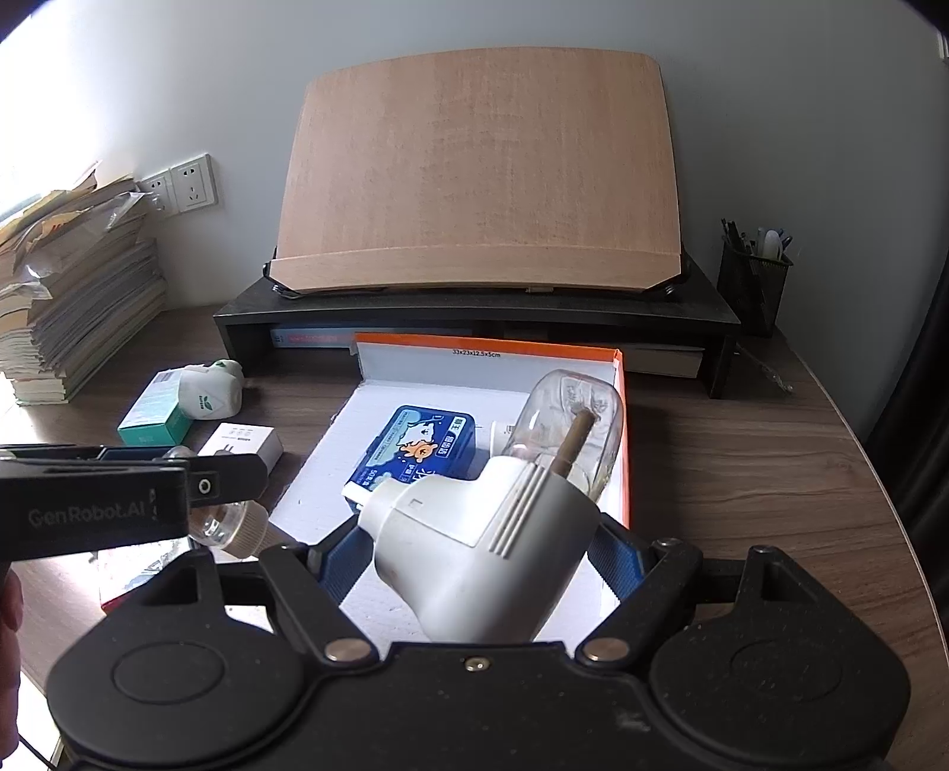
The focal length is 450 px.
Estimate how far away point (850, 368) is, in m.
0.512
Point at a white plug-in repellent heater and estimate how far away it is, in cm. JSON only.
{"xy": [482, 558], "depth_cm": 10.1}
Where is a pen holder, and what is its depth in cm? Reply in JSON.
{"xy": [749, 282], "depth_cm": 41.1}
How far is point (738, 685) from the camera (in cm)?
4.3
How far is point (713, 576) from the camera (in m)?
0.082
